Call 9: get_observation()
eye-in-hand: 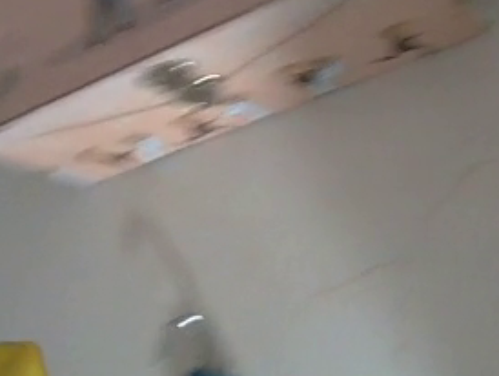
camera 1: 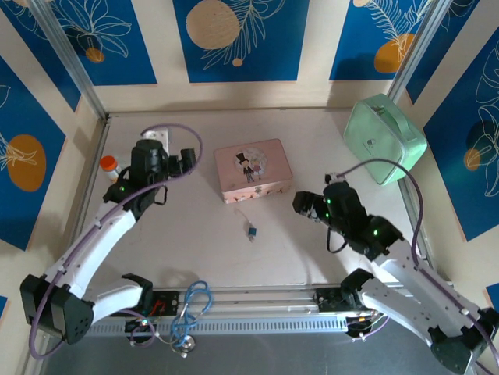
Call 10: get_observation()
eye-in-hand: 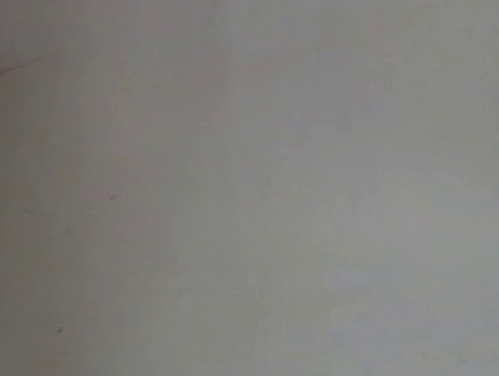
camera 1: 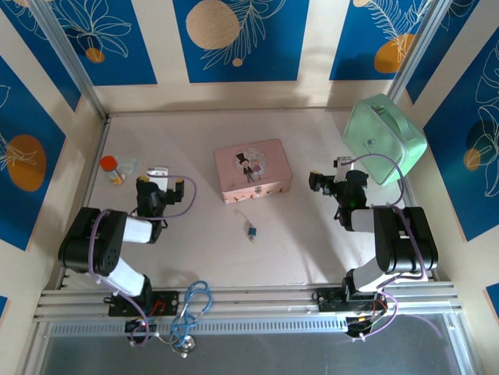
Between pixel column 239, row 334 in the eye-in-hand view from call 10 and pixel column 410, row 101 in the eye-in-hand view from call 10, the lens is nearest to pixel column 239, row 334 in the eye-in-hand view from call 10.
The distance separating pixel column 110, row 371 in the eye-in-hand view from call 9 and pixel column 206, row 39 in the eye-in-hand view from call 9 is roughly 181 mm.
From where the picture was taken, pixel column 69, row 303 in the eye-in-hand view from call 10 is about 201 mm away.
